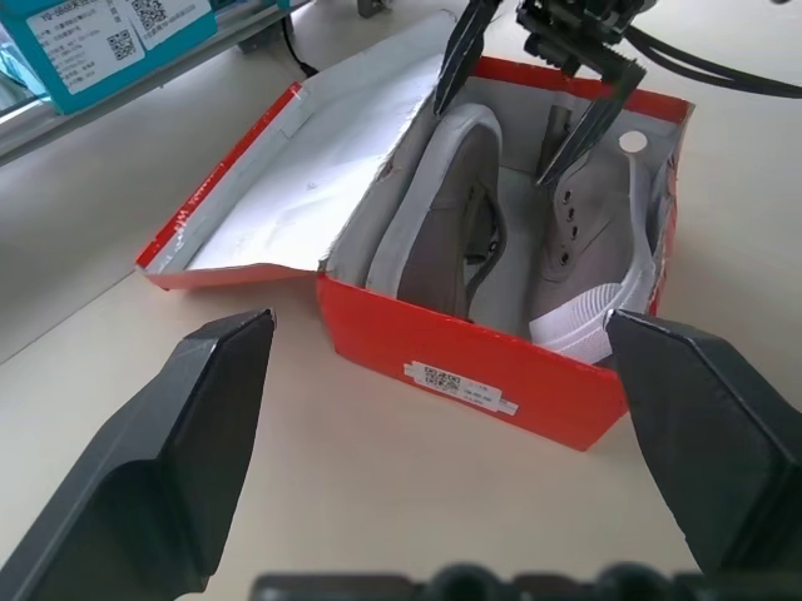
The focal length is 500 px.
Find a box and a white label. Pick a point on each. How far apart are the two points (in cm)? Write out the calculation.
Box: at (302, 200), depth ≈ 26.8 cm
White label: at (446, 382), depth ≈ 25.6 cm
Gap across the image ≈ 12.4 cm
Depth gap = 26.8 - 25.6 = 1.2 cm
Total distance = √(gap across the image² + depth gap²) = √(12.4² + 1.2²) = 12.5 cm
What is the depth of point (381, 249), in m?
0.249
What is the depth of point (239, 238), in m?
0.278
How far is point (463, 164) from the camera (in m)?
0.271
